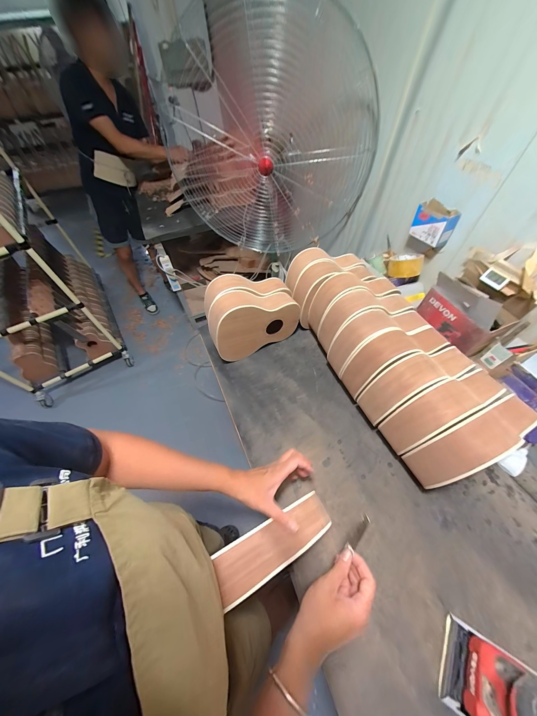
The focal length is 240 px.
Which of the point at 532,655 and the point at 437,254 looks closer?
the point at 532,655

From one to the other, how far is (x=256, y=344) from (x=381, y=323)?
1.156 ft

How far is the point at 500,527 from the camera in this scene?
1.578 feet

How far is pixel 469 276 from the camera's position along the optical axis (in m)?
0.676

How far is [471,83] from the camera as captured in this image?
0.561 metres

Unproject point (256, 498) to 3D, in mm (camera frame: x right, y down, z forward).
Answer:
(-21, 243, 407)

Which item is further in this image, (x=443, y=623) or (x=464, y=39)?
(x=464, y=39)

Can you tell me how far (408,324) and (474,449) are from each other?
1.088 ft

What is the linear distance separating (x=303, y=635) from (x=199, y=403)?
1377mm

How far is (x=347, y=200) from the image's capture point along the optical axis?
1.004 meters

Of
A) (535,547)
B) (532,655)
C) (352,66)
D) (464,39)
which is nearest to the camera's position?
(532,655)

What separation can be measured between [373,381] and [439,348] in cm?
19.8

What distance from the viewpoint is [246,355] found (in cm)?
73.5

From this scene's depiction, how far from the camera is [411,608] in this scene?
433 mm

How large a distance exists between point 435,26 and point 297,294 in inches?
27.76

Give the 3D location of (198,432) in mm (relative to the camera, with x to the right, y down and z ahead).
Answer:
(-450, 483, 1527)

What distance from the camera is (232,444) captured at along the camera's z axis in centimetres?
147.4

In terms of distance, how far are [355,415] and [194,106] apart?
2.553m

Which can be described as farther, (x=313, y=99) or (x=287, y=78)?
(x=313, y=99)

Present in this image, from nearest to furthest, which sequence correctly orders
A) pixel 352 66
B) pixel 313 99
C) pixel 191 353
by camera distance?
pixel 352 66 → pixel 313 99 → pixel 191 353

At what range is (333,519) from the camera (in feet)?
1.683

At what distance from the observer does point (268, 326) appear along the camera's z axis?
2.327 ft

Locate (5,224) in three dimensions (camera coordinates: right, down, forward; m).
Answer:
(-1.017, -0.519, 0.914)
